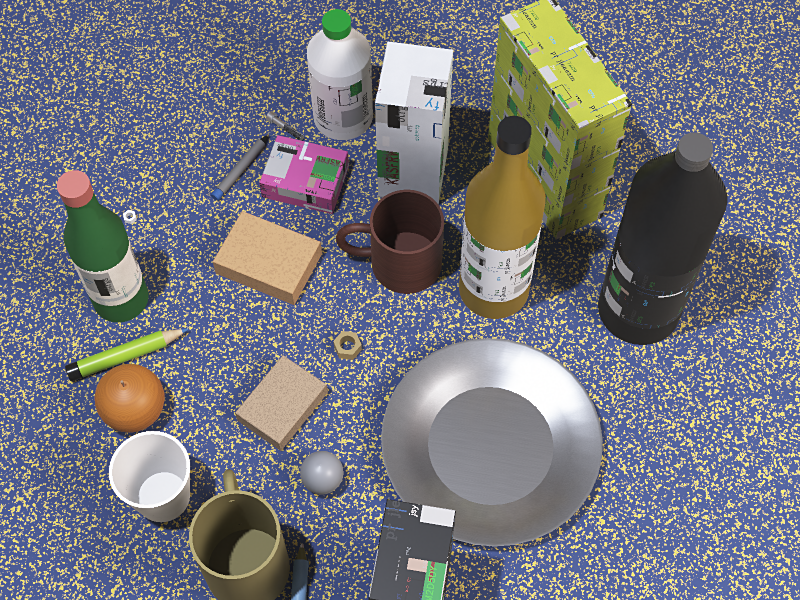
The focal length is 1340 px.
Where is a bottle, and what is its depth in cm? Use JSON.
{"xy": [340, 78], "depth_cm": 142.5}
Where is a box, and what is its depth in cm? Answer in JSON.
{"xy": [267, 257], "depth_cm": 142.9}
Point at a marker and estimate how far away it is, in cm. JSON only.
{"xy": [239, 168], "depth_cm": 150.1}
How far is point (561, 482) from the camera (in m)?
1.33
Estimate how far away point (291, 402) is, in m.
1.36
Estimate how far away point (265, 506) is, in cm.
122.3
